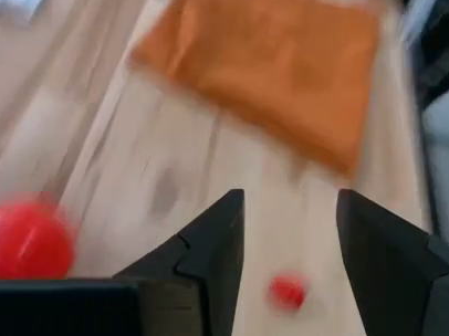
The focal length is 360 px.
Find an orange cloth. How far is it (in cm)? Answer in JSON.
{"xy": [274, 55], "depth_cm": 36.7}
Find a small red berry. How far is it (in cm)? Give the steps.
Pixel: (288, 293)
Endpoints: (268, 285), (305, 298)
Span in pixels = sqrt((305 - 268)^2 + (298 - 285)^2) = 39 px
Actual span: about 2.8 cm
Depth = focal length * actual span / span in pixels = 360 * 2.8 / 39 = 25.8 cm
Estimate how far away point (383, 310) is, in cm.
7.6
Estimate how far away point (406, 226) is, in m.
0.080
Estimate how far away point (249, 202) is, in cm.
28.5
